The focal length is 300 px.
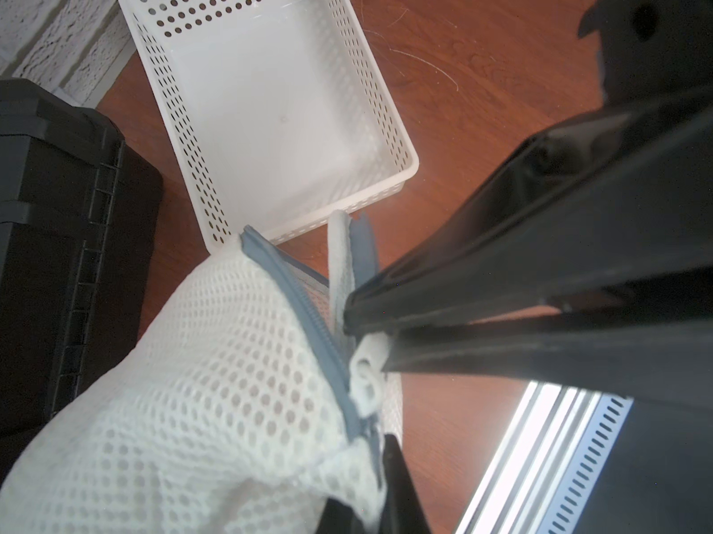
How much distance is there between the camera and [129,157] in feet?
1.194

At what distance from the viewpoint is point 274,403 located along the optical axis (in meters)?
0.072

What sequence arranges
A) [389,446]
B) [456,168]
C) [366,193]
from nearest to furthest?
[389,446] < [366,193] < [456,168]

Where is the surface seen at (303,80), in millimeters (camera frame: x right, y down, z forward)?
(-76, -253, 448)

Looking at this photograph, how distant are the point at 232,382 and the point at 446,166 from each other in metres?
0.414

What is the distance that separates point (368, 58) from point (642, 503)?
0.622 meters

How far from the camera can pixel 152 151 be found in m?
0.452

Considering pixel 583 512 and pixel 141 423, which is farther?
pixel 583 512

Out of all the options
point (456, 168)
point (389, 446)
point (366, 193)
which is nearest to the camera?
point (389, 446)

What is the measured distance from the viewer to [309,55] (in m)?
0.451

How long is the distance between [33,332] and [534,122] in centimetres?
63.0

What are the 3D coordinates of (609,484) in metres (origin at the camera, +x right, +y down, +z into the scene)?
(0.327, 0.263, 0.361)

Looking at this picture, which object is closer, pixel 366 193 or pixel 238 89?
pixel 366 193

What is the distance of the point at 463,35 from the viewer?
1.472 ft

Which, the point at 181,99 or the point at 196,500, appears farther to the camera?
the point at 181,99

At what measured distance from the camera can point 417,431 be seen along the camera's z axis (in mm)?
386

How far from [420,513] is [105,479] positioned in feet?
0.277

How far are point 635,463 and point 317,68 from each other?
665 mm

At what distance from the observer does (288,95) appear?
0.448 meters

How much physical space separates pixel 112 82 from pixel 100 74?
0.016 metres

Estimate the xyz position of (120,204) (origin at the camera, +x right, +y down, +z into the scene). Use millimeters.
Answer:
(-269, -67, 362)

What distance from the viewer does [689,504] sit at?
0.352 m

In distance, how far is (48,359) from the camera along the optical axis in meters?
0.312
